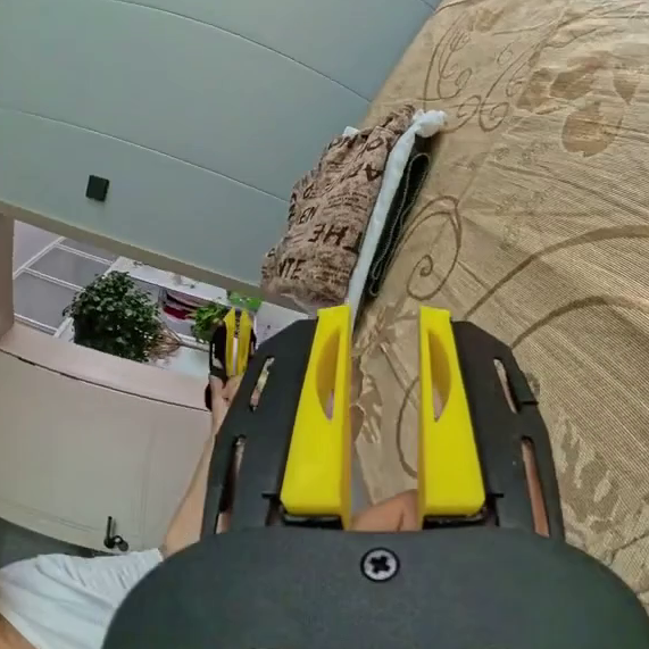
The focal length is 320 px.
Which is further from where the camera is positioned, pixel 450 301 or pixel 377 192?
pixel 377 192

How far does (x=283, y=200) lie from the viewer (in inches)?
54.03

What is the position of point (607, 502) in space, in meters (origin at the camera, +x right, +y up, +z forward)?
(0.181, -0.121, 0.134)

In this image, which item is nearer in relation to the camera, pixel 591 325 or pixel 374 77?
pixel 591 325

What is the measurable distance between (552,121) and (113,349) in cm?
271.2

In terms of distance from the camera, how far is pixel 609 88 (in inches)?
7.00

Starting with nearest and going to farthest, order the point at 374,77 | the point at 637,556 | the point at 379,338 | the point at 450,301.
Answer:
the point at 637,556
the point at 450,301
the point at 379,338
the point at 374,77

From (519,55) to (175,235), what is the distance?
1.376 metres

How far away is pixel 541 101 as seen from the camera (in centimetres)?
26.1

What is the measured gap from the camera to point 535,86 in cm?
27.0

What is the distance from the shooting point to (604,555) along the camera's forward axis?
120 mm

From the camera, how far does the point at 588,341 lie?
182mm

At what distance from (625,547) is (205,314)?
3.222 meters

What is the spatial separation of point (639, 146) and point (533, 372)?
22.5 centimetres

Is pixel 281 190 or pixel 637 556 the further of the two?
pixel 281 190

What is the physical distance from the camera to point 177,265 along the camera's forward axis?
4.608 feet

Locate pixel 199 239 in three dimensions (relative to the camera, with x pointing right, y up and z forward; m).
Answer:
(-0.565, 0.372, 1.365)

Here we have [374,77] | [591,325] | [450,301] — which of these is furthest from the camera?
[374,77]

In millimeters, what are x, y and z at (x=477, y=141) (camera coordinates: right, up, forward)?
(195, 250, 354)

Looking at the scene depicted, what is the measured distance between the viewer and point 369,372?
1.429 feet

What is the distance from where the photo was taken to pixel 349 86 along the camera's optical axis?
44.39 inches

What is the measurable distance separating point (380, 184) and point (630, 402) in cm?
44.1

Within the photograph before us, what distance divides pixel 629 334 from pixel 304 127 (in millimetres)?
1366
